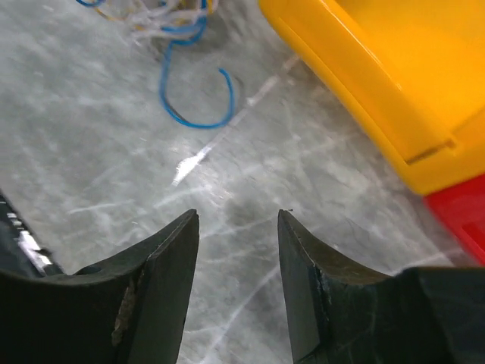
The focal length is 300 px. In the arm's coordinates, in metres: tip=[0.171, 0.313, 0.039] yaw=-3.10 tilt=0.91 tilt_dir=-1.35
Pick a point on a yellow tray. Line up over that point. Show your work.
Yellow tray: at (403, 62)
Where the gripper would land: (249, 212)
Offset right in the picture ~ 0.083 m
Offset up in the picture ~ 0.081 m
Picture right, in the arm's axes = (cos(yaw), sin(yaw)) = (cos(-3.10), sin(-3.10)) = (-0.999, -0.042)
Picture up, in the arm's axes = (-sin(yaw), cos(yaw)) = (0.042, -0.999)
Move = offset right * picture right + offset up * picture up = 0.083 * (-0.999, -0.042) + 0.081 * (0.042, -0.999) = (-0.080, -0.084) m
Target = tip + move = (0.171, 0.313) + (-0.080, -0.084) = (0.091, 0.229) m
Distance to move = sqrt((-0.080)**2 + (-0.084)**2) = 0.116 m
Lined up to begin with (within 0.02 m)? 0.116 >= 0.02, so no
